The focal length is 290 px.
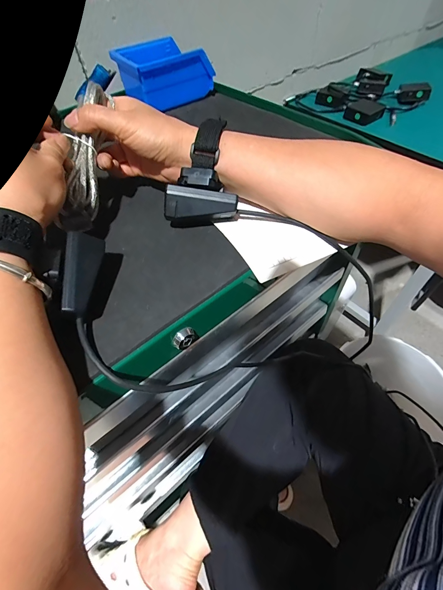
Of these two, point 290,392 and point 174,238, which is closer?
point 174,238

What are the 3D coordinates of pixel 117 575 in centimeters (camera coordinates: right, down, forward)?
(-16.3, 43.9, 45.6)

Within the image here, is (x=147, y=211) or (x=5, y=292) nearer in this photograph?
(x=5, y=292)

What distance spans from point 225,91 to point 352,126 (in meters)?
0.368

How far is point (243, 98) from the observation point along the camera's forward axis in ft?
1.628

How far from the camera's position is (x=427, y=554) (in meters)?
0.233

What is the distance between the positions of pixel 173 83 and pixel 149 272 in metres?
0.383

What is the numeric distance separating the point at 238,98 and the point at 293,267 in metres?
0.387

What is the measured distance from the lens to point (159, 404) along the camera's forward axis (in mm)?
350

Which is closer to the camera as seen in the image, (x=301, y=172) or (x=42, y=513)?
(x=42, y=513)

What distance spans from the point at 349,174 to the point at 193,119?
331mm

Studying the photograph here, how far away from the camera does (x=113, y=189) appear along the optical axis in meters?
0.347

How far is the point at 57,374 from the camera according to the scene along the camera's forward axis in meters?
0.177

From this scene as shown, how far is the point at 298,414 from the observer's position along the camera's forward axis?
42.7 cm

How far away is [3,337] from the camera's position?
6.46 inches

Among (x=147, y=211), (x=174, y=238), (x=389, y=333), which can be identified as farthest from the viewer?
(x=389, y=333)

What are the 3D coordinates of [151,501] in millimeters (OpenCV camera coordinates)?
(-143, 423, 597)

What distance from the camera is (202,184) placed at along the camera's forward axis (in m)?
0.273

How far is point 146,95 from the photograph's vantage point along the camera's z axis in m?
0.465

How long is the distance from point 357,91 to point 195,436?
3.132 ft

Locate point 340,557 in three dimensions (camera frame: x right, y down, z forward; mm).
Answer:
(149, 329, 366)

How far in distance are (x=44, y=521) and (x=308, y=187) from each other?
290 mm

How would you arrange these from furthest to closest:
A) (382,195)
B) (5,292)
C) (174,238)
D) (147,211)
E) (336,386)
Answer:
(336,386)
(147,211)
(174,238)
(382,195)
(5,292)
